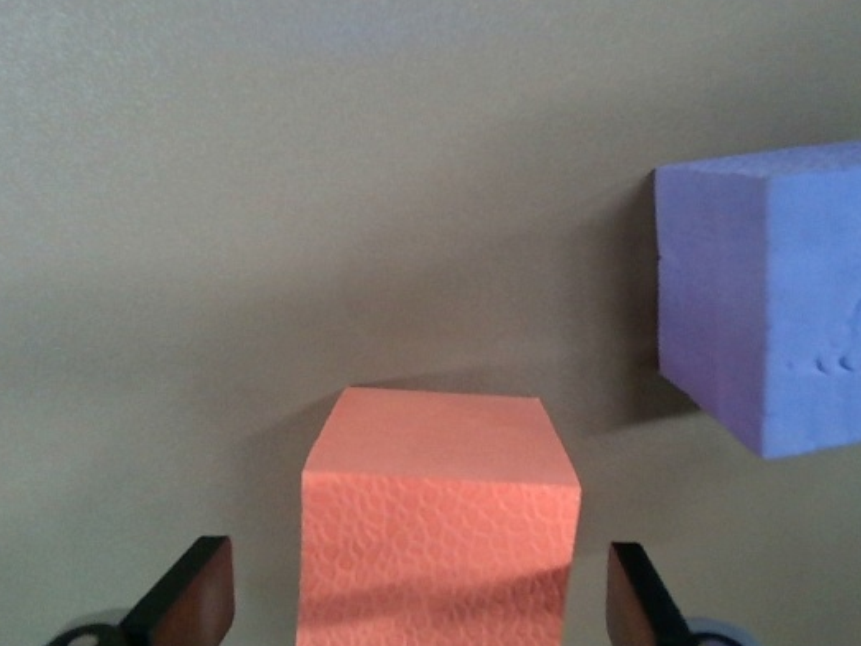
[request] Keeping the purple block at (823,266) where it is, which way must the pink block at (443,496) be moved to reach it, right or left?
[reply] Right.
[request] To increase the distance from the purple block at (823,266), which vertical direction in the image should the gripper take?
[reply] Down.
